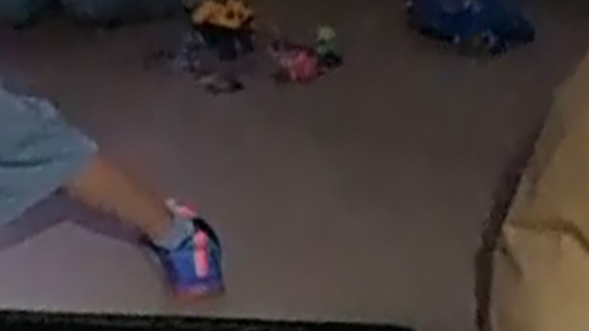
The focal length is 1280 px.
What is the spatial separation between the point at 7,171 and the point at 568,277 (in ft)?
2.42

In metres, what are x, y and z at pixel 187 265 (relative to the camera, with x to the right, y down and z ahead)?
(-0.146, 0.138, 1.778)

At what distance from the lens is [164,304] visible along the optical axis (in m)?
2.40

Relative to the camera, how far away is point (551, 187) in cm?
151.5

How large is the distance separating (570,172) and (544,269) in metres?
0.12

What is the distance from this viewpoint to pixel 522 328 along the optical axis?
1533mm

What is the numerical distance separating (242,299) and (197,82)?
0.47 metres

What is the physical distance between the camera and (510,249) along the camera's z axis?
1.56m

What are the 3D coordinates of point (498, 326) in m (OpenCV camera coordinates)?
(0.247, 0.196, 1.537)

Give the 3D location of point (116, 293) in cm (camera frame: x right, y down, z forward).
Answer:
(-32.2, 23.3, 237.0)

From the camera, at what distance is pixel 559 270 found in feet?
5.02

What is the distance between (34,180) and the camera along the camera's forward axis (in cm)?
173.8

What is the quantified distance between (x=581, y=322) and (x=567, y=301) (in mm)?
30

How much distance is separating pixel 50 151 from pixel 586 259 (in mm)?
717

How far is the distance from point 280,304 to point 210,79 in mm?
537

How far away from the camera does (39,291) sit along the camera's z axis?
8.015ft

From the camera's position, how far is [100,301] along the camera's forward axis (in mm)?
2349
